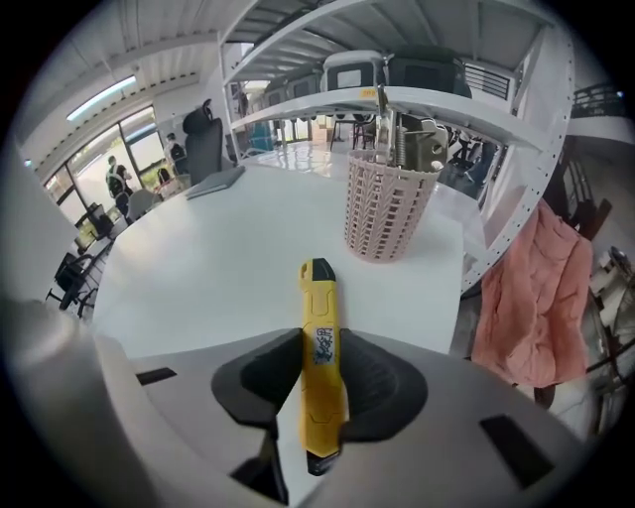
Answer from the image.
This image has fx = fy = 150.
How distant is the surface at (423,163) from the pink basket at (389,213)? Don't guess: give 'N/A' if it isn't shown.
56 mm
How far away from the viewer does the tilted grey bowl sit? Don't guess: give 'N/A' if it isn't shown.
N/A
